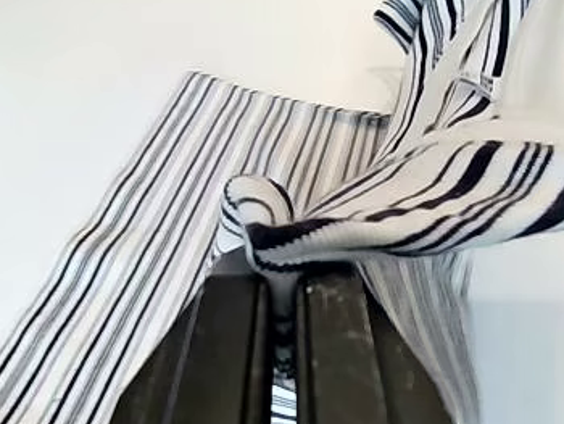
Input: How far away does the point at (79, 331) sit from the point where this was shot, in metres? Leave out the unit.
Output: 0.271
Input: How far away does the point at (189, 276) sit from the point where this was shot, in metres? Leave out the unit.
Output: 0.295
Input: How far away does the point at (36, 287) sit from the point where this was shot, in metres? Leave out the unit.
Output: 0.292
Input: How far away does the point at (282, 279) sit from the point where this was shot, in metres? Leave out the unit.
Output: 0.076
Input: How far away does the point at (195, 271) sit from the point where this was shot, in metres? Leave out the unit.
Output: 0.298
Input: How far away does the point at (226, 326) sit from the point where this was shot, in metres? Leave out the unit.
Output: 0.066
